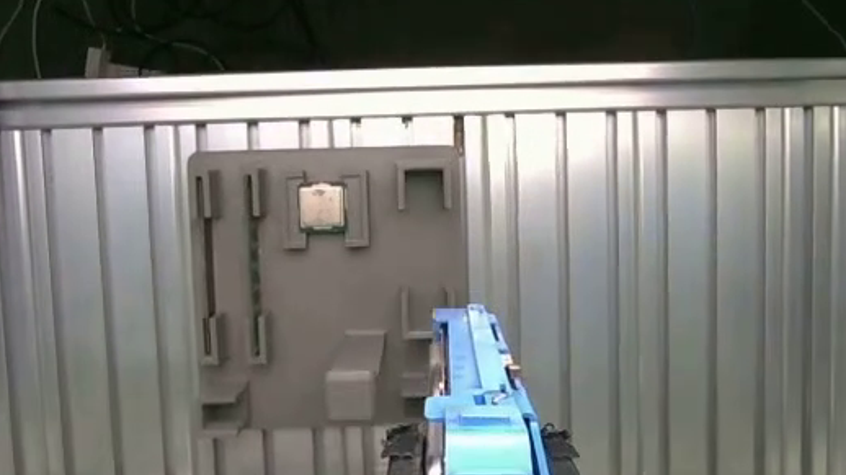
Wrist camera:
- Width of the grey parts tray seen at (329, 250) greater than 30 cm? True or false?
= false
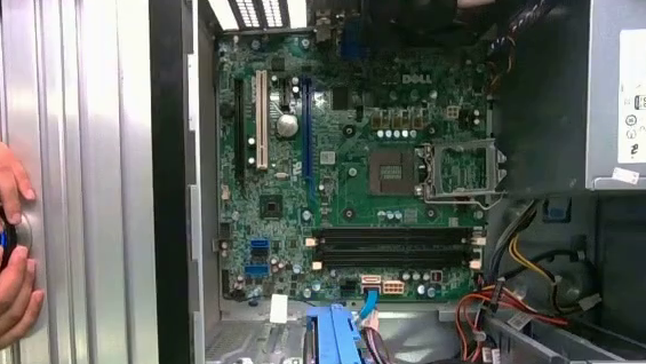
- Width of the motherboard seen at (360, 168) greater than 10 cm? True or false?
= true
